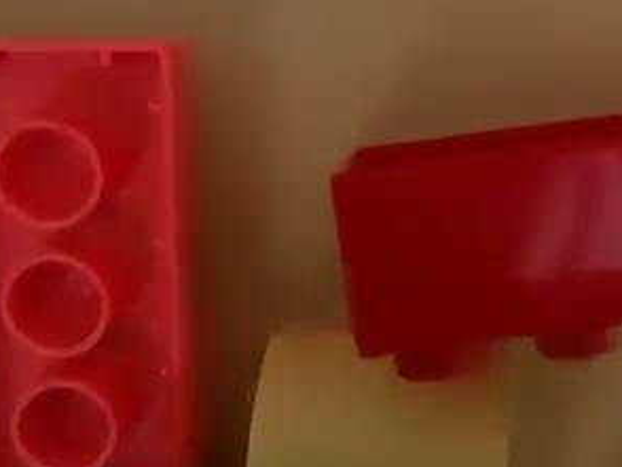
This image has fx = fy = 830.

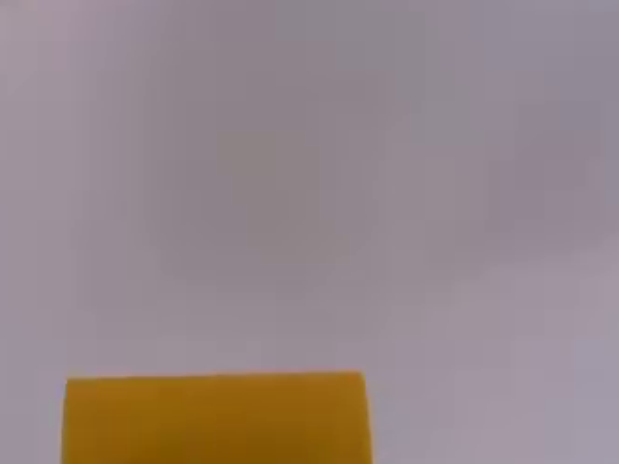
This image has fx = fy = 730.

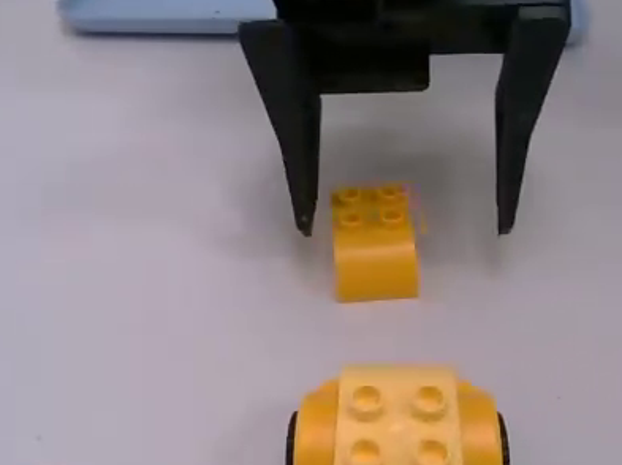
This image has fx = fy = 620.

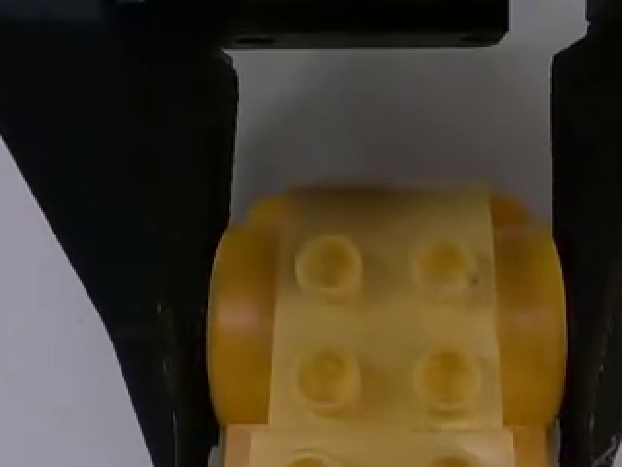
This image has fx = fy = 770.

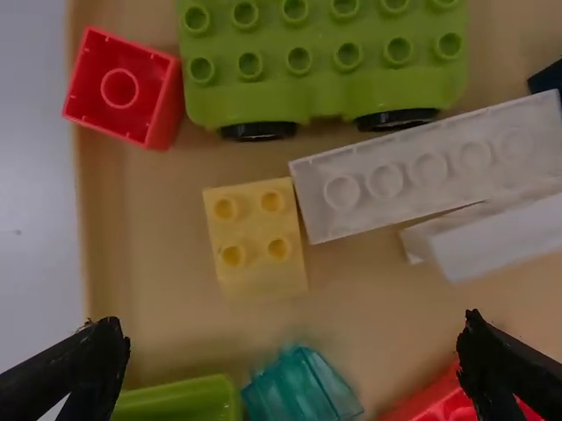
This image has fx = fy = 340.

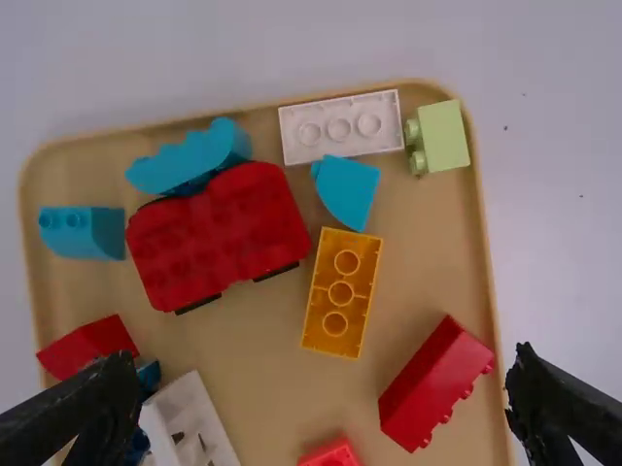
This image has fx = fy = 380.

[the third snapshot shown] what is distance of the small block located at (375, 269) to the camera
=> 9.4 in.
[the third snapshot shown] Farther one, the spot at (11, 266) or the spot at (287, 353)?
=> The spot at (11, 266).
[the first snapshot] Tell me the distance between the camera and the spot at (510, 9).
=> 4.3 in.
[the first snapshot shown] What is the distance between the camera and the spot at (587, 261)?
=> 3.3 in.
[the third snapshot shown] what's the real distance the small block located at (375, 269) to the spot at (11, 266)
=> 6.2 in.
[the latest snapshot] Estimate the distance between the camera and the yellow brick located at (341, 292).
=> 7.9 in.
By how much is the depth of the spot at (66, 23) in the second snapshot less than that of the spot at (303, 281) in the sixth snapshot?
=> 2.9 in.
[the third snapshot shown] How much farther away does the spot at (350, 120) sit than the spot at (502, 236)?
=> 3.5 in.
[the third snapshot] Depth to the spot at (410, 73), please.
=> 10.4 in.
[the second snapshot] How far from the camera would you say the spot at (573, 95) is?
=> 6.8 in.
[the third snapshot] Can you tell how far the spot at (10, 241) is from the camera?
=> 11.5 in.
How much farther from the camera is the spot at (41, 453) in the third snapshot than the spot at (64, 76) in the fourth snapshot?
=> 4.4 in.
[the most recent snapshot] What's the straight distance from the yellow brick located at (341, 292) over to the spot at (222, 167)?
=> 3.6 in.
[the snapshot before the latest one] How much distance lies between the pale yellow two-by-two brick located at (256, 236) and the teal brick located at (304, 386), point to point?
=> 2.7 in.
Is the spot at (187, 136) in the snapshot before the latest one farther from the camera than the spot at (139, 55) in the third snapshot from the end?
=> Yes.
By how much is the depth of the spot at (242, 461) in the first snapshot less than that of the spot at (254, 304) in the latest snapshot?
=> 4.0 in.
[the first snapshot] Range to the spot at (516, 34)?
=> 4.4 in.
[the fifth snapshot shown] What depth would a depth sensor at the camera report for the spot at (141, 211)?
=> 5.6 in.
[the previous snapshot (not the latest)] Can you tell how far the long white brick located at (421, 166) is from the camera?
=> 5.0 in.
